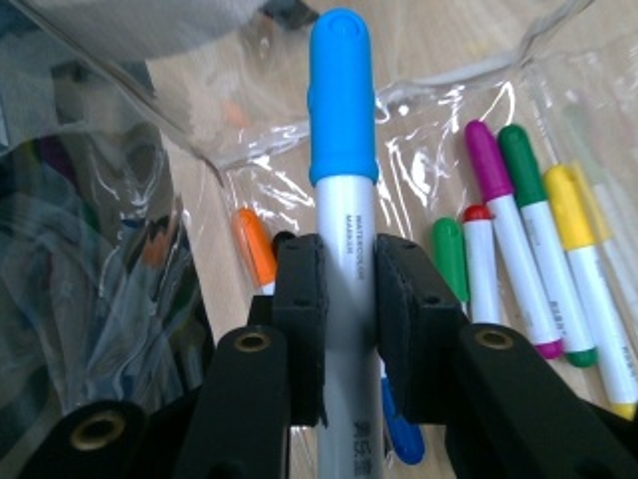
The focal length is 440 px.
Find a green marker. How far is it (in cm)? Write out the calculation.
Location: (521, 162)
Edges: (509, 127), (585, 367)
Apparent span = √((585 − 509)² + (367 − 127)²) = 252 px
True span ≈ 13.2 cm
Distance = focal length × true span ÷ apparent span = 440 × 13.2 ÷ 252 = 23.0 cm
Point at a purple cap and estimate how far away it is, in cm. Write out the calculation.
Location: (489, 164)
Edges: (475, 120), (498, 196)
Apparent span = √((498 − 475)² + (196 − 120)²) = 79 px
True span ≈ 4.5 cm
Distance = focal length × true span ÷ apparent span = 440 × 4.5 ÷ 79 = 25.1 cm
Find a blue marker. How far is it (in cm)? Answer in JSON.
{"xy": [341, 94], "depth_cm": 12.0}
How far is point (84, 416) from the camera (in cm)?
6.0
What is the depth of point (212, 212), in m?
0.264
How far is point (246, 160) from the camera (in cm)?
26.4
